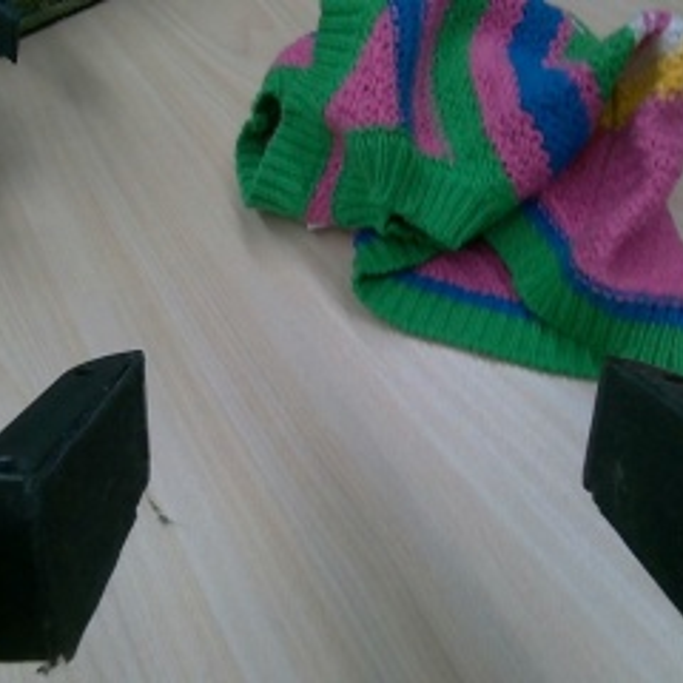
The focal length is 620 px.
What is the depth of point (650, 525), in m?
0.084
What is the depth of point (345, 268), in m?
0.229
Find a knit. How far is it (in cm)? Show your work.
Position in the image: (499, 172)
Opposite edges: (243, 193), (670, 193)
Size in the image = 670 - 243 = 427 px
True size ~ 13.8 cm
Distance from the camera = focal length * true size / size in the image = 620 * 13.8 / 427 = 20.0 cm
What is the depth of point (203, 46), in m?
0.318
